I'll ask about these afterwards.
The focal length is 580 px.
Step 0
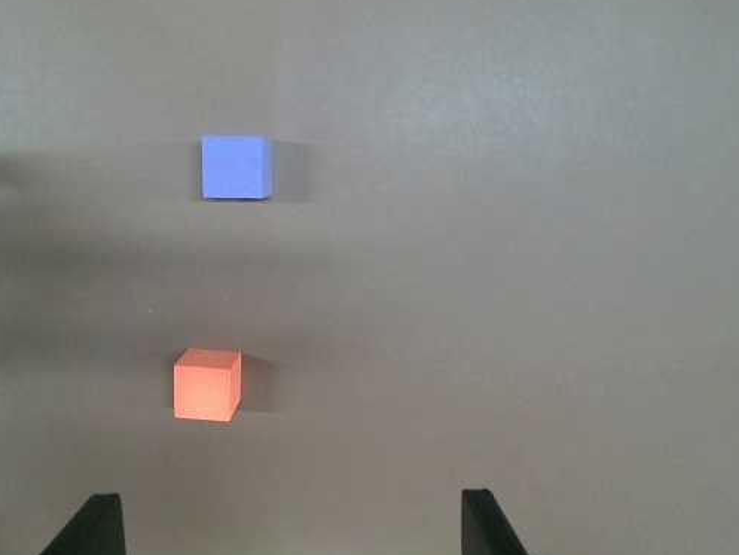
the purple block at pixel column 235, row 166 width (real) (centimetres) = 7.0
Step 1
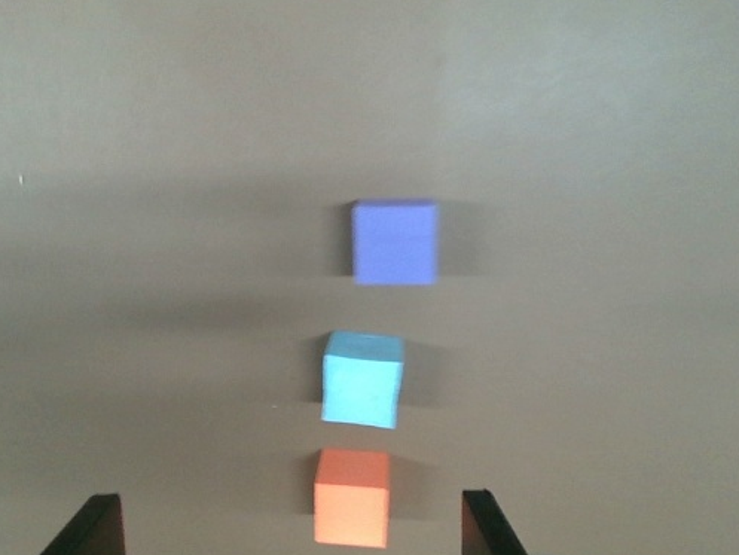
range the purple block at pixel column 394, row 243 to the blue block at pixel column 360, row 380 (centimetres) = 11.8
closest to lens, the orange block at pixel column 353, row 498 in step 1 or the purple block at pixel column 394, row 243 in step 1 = purple block
